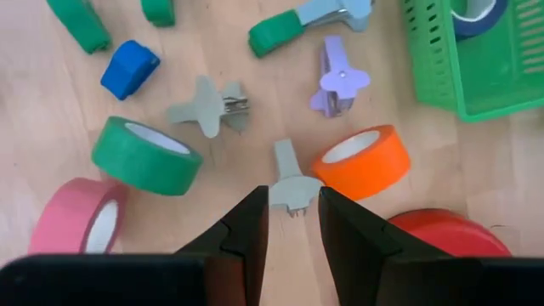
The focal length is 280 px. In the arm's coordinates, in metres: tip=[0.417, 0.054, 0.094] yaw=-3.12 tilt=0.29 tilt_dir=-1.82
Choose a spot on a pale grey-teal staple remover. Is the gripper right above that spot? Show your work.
Pale grey-teal staple remover: pixel (291, 184)
Spot straight below the gripper: (277, 170)
Offset right in the image ~ 0.008 m
Offset up in the image ~ -0.007 m
Image right, in the arm's axes = (cos(yaw), sin(yaw)) = (cos(-3.12), sin(-3.12)) = (-1.000, -0.022)
Image up, in the arm's axes = (-sin(yaw), cos(yaw)) = (0.022, -1.000)
Move = offset right * image right + offset up * image up = 0.008 * (-1.000, -0.022) + (-0.007) * (0.022, -1.000) = (-0.008, 0.007) m
Goal = tip + move = (0.417, 0.054) + (-0.008, 0.007) = (0.409, 0.061) m
Length of the move = sqrt((-0.008)**2 + 0.007**2) = 0.011 m
Lined up (within 0.02 m)? 0.011 < 0.02, so yes
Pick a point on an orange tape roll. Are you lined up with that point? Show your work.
Orange tape roll: pixel (362, 161)
Spot straight below the gripper: (277, 170)
Offset right in the image ~ 0.047 m
Offset up in the image ~ 0.009 m
Image right, in the arm's axes = (cos(yaw), sin(yaw)) = (cos(-3.12), sin(-3.12)) = (-1.000, -0.022)
Image up, in the arm's axes = (-sin(yaw), cos(yaw)) = (0.022, -1.000)
Move = offset right * image right + offset up * image up = 0.047 * (-1.000, -0.022) + 0.009 * (0.022, -1.000) = (-0.047, -0.010) m
Goal = tip + move = (0.417, 0.054) + (-0.047, -0.010) = (0.370, 0.044) m
Length of the move = sqrt((-0.047)**2 + (-0.010)**2) = 0.048 m
Lined up (within 0.02 m)? 0.048 >= 0.02, so no
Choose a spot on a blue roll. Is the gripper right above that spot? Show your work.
Blue roll: pixel (473, 19)
Spot straight below the gripper: (277, 170)
Offset right in the image ~ 0.142 m
Offset up in the image ~ 0.108 m
Image right, in the arm's axes = (cos(yaw), sin(yaw)) = (cos(-3.12), sin(-3.12)) = (-1.000, -0.022)
Image up, in the arm's axes = (-sin(yaw), cos(yaw)) = (0.022, -1.000)
Move = offset right * image right + offset up * image up = 0.142 * (-1.000, -0.022) + 0.108 * (0.022, -1.000) = (-0.140, -0.111) m
Goal = tip + move = (0.417, 0.054) + (-0.140, -0.111) = (0.277, -0.057) m
Length of the move = sqrt((-0.140)**2 + (-0.111)**2) = 0.179 m
Lined up (within 0.02 m)? 0.179 >= 0.02, so no
